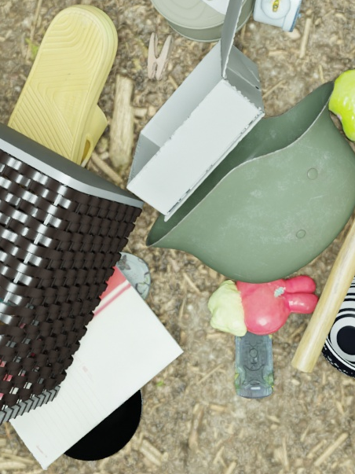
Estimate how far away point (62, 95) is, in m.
0.833
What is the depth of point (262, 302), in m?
0.837
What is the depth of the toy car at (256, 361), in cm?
87.4
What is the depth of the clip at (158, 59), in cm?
90.1
